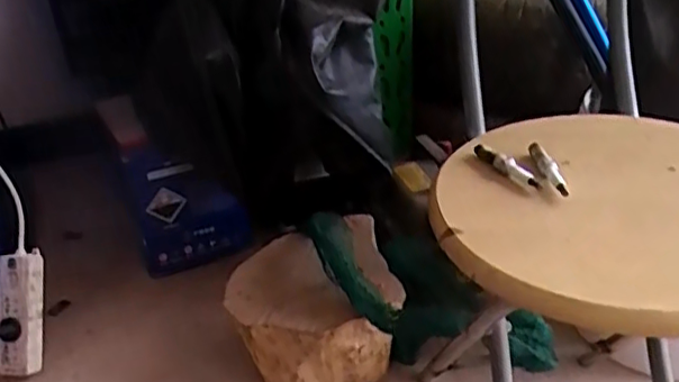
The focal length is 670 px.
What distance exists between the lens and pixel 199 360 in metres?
0.966

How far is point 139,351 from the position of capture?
1.006 meters

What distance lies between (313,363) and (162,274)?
1.445 ft

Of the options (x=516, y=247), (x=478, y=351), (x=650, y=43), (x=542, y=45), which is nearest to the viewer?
(x=516, y=247)

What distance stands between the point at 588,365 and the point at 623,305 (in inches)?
22.24

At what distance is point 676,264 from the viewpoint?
0.457m

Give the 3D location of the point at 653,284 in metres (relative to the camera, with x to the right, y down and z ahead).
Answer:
(0.207, 0.062, 0.443)

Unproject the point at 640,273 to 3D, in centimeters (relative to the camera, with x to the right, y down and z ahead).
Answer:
(20.3, 5.6, 45.5)

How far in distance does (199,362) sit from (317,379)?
0.641ft

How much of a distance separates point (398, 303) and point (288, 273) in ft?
0.518

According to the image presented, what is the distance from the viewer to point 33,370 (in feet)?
3.098

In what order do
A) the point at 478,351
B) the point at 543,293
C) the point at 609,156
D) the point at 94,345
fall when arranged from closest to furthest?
the point at 543,293 → the point at 609,156 → the point at 478,351 → the point at 94,345

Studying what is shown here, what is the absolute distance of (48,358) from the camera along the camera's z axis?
97.3 cm

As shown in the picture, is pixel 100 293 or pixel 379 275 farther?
pixel 100 293

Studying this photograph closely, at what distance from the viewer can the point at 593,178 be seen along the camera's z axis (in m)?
0.555

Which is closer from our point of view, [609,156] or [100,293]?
[609,156]

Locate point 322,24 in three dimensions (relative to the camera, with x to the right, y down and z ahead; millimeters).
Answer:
(-24, -230, 929)

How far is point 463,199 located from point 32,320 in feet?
2.256

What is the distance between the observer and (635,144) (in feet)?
1.927

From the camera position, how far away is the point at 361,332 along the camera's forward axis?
32.21 inches

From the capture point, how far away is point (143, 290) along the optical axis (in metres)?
1.166

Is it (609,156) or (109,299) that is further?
(109,299)

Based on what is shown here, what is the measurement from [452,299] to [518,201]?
414 millimetres
